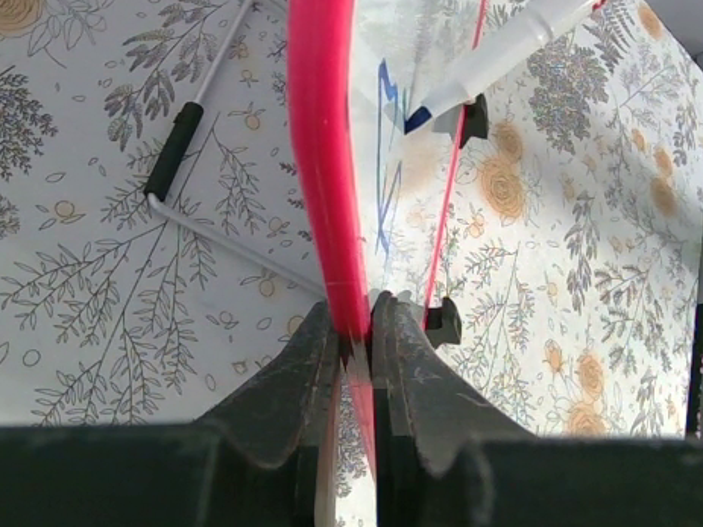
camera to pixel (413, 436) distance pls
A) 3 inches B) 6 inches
A
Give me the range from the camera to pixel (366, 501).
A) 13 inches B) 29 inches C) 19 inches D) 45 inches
A
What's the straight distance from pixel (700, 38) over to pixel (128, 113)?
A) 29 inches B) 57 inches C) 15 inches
A
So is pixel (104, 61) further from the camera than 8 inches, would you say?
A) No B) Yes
B
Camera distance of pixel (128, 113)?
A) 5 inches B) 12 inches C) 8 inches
B
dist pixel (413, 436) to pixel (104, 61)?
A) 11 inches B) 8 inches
A
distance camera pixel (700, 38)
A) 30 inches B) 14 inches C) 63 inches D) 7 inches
A
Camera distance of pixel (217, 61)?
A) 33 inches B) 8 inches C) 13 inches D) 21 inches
C
